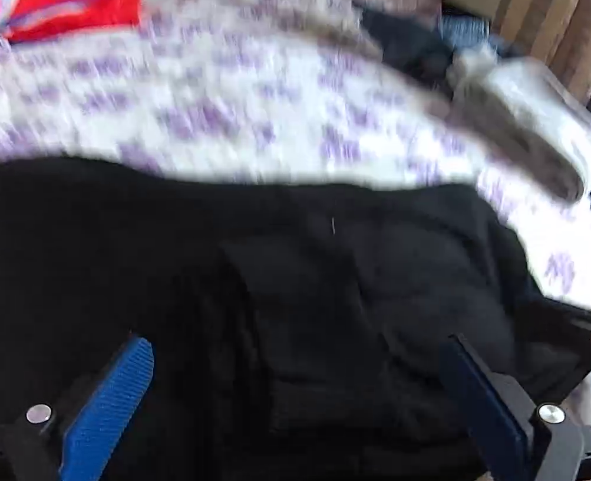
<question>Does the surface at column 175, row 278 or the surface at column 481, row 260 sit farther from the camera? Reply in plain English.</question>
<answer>My answer is the surface at column 481, row 260.</answer>
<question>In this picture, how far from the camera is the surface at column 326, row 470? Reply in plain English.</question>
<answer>The camera is 10.6 cm from the surface at column 326, row 470.</answer>
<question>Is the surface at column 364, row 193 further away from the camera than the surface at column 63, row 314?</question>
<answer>yes</answer>
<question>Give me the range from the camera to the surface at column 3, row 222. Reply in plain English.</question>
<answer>It's 13.4 cm away.</answer>
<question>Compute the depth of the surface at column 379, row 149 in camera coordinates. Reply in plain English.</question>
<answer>Somewhere near 29.3 cm.</answer>
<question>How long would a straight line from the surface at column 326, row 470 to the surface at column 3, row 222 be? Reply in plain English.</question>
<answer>Just about 17.9 cm.</answer>
